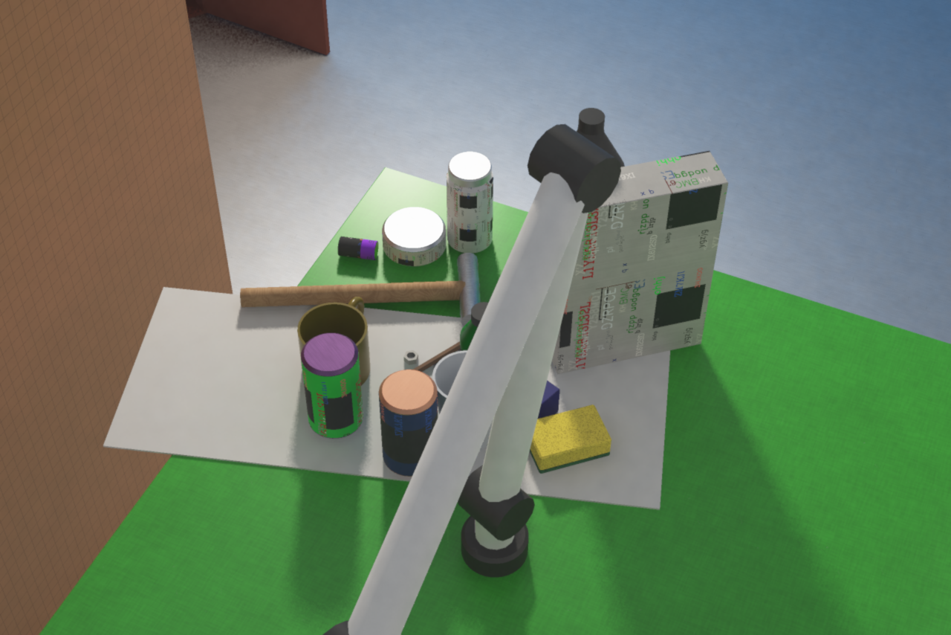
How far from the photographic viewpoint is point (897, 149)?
10.695ft

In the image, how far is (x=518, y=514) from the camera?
1631 mm

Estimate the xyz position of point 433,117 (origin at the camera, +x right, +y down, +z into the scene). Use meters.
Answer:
(-0.091, -0.436, 3.324)

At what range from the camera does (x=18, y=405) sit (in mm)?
2038

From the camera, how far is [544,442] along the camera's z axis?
177.8 centimetres

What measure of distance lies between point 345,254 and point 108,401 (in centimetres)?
49.1

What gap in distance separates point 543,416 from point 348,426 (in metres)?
0.233

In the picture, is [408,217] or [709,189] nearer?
[709,189]

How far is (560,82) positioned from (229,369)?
169.9 centimetres

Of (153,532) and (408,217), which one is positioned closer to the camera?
(153,532)

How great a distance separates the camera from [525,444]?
1.569 metres

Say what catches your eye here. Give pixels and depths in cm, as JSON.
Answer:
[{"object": "box", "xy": [645, 265], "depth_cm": 178.6}, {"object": "can", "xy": [406, 418], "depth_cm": 169.8}]

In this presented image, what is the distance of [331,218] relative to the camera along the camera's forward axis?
3.107 metres

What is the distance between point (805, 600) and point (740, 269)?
4.621 ft

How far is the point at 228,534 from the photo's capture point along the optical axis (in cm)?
172.9

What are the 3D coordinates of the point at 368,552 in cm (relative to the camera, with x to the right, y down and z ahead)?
(-12.0, 26.3, 171.3)

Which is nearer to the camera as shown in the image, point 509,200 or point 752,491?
point 752,491

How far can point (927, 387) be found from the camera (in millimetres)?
1881
